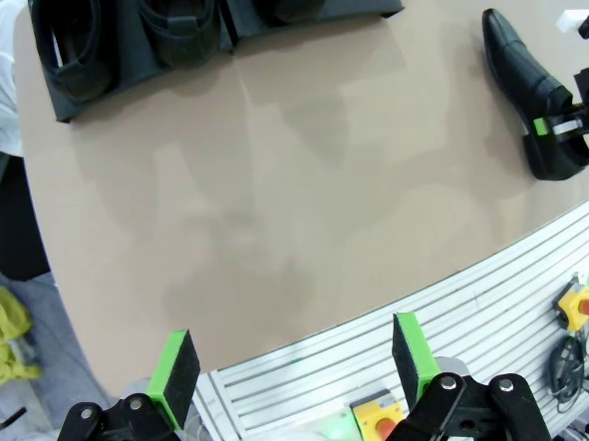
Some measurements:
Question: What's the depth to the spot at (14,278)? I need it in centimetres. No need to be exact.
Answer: The depth is 81cm.

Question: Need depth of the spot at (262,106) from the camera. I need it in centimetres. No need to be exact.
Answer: Approximately 42cm.

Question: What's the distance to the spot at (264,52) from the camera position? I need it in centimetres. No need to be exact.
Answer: 42cm from the camera.

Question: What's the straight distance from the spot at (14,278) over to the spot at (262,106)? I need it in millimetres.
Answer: Roughly 908mm in a straight line.

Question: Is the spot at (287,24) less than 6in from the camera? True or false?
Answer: false

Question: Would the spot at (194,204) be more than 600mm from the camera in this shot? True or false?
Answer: false

